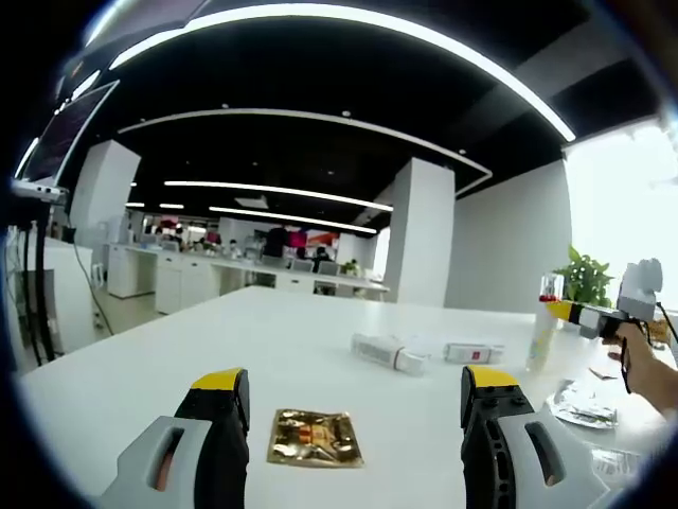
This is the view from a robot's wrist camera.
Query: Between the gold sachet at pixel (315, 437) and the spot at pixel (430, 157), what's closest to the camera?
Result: The gold sachet at pixel (315, 437).
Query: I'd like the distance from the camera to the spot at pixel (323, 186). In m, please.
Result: 4.359 m.
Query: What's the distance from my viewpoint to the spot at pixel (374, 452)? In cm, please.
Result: 12.5 cm.
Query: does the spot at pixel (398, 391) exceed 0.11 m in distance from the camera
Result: Yes.
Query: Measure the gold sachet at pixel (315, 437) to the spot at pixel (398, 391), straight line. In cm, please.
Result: 12.7 cm.
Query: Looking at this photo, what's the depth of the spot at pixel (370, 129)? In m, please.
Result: 2.398 m.
